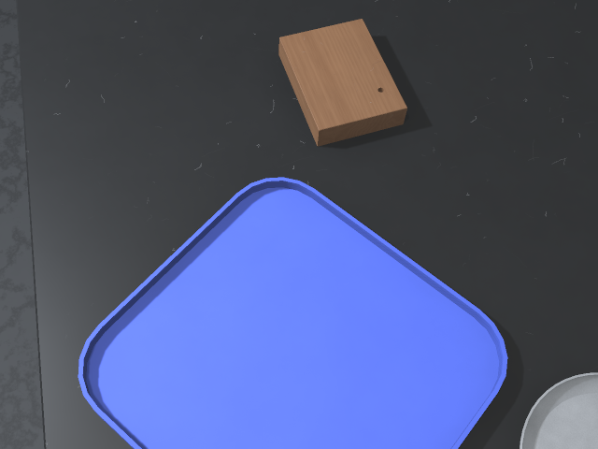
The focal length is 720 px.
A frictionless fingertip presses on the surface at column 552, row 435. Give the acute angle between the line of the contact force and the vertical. 0 degrees
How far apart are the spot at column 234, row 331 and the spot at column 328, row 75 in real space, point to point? 28 centimeters
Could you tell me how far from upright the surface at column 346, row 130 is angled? 0 degrees
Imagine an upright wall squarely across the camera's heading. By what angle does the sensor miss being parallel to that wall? 61 degrees
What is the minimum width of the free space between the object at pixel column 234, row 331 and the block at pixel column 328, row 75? 5 centimeters
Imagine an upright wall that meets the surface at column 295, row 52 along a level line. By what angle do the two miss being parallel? 90 degrees
